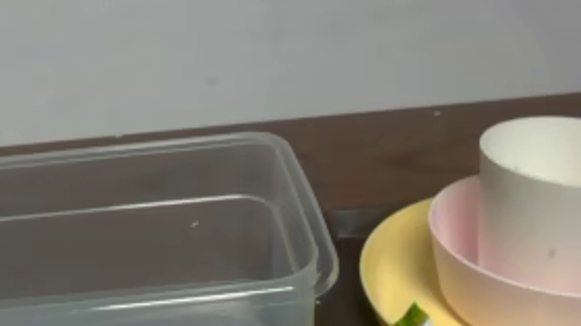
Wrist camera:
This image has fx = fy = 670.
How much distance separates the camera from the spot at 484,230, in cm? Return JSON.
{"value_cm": 34.6}
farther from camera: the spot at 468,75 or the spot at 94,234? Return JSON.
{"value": "spot at 468,75"}
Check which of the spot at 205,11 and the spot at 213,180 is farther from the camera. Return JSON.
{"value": "spot at 205,11"}
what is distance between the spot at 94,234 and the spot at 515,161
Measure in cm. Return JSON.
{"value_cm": 21.4}
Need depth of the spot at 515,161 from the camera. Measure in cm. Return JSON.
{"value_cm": 35.4}
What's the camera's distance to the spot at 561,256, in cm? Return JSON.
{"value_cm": 32.6}
